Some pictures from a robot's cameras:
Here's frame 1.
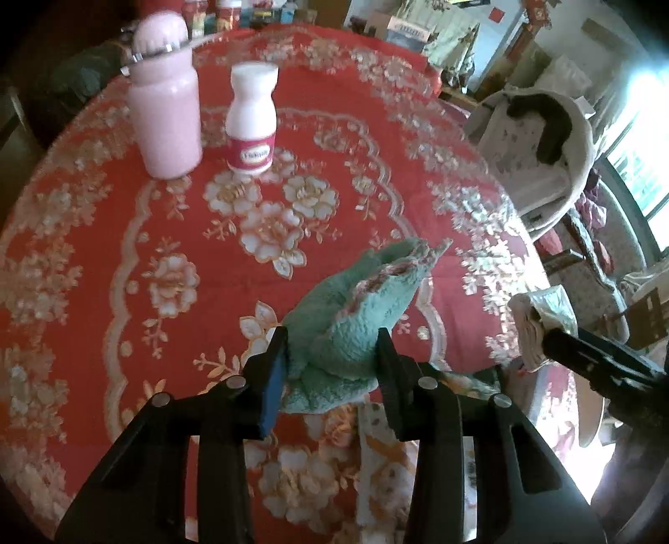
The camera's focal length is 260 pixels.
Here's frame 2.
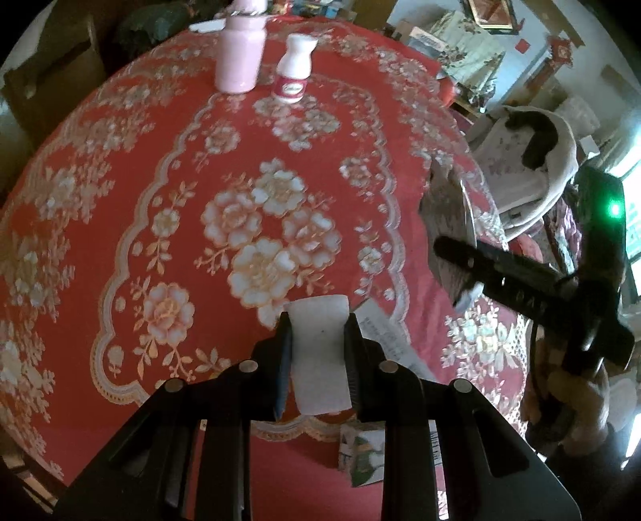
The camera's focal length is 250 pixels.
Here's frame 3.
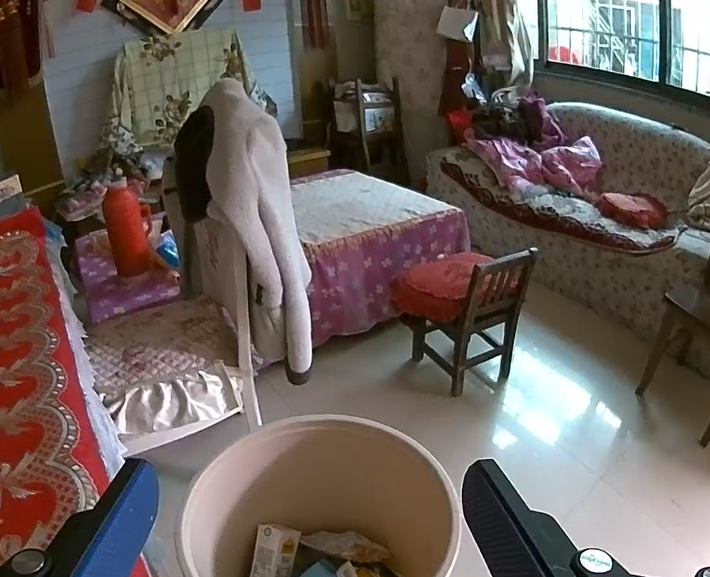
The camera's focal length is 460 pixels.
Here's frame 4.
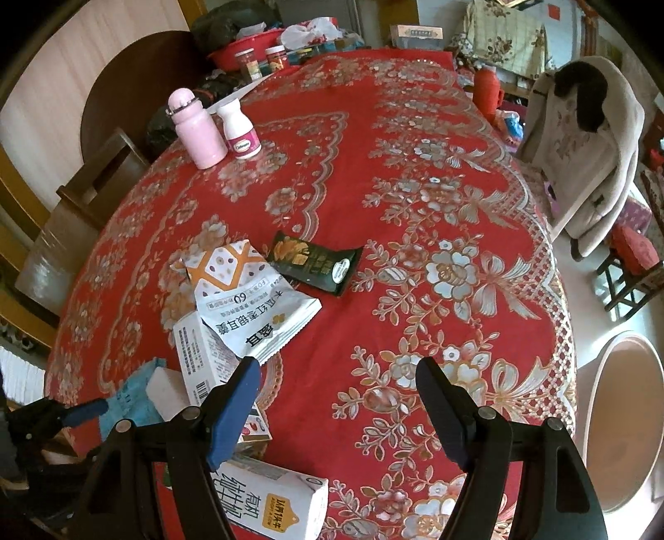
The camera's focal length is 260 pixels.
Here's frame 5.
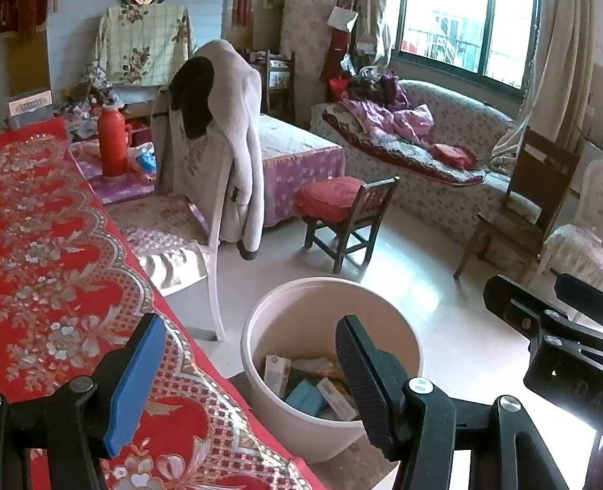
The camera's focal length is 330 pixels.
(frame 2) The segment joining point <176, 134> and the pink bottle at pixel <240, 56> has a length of 0.144 metres.
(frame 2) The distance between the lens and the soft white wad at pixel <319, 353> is 0.112 metres.
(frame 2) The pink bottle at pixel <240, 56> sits 0.240 metres from the camera.
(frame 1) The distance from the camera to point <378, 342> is 0.106 metres.
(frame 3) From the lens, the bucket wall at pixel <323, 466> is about 0.513 metres away.
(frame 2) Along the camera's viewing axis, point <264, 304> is 0.192 metres out.
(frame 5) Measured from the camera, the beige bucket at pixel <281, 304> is 0.524 metres away.
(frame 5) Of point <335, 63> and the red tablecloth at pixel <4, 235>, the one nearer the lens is the red tablecloth at pixel <4, 235>.
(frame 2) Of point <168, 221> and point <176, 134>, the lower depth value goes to point <168, 221>.
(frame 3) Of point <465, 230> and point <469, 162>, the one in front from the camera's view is point <465, 230>.
